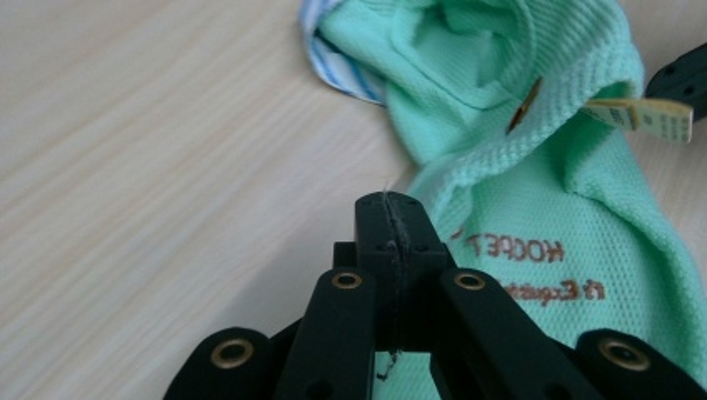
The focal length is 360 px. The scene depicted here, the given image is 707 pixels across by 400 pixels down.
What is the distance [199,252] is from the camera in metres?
0.14

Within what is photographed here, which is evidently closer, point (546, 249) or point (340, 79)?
point (546, 249)

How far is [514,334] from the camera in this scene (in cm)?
5.7

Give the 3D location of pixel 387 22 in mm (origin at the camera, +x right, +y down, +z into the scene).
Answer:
(17, -89, 180)

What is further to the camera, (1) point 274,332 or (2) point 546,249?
(2) point 546,249

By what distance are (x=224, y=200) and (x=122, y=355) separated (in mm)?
66

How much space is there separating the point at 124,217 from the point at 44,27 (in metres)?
0.12

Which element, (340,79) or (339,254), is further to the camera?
(340,79)

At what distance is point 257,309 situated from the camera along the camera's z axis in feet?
0.45

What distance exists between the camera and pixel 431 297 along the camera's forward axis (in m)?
0.08

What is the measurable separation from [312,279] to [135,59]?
0.476 ft

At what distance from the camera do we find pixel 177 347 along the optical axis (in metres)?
0.13

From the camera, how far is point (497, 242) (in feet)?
0.50

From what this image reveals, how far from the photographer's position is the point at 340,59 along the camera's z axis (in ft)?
0.60

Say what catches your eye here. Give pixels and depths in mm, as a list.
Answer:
- blue-striped white cloth (334, 67): 181 mm

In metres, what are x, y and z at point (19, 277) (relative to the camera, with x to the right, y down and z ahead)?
(-0.126, 0.029, 0.135)

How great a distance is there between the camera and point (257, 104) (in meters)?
0.17
